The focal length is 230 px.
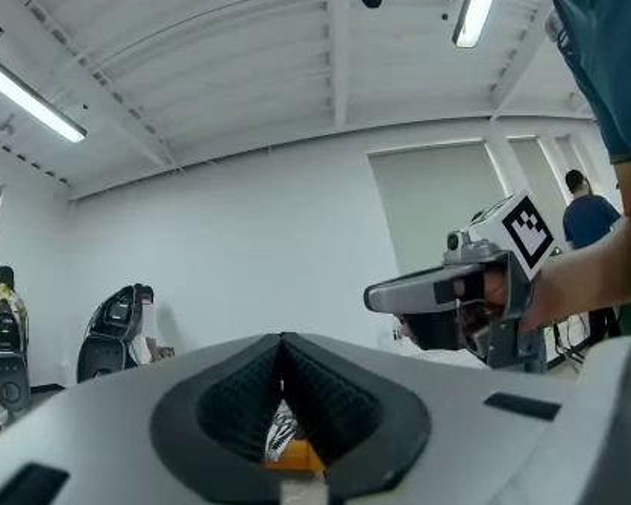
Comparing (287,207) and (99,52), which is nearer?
(99,52)

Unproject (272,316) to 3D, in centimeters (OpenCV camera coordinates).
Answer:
(-35.7, 55.1, 192.6)

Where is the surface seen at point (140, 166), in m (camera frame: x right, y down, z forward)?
(-2.013, -0.963, 2.035)

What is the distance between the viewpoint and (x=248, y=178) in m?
2.13

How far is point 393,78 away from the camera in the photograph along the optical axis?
1.66 metres

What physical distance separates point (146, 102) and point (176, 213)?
115.8 cm

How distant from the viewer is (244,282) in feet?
6.49

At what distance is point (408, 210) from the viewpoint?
2.15 metres

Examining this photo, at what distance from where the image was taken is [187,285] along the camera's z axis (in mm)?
1985

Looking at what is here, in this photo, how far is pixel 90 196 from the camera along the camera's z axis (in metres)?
2.21

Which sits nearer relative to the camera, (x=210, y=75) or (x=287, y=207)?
(x=210, y=75)

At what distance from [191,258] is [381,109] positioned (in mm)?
2383

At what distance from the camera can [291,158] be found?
2148 millimetres

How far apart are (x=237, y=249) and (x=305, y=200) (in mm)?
780

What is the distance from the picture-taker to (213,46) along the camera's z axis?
1.08 m

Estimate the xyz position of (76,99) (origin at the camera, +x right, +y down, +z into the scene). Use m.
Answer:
(-1.958, -1.227, 0.994)

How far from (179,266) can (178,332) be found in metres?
0.65

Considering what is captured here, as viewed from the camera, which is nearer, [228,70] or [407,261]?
[228,70]

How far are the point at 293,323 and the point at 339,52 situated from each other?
2091mm

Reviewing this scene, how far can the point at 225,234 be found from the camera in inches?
80.78

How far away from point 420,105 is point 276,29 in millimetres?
1602
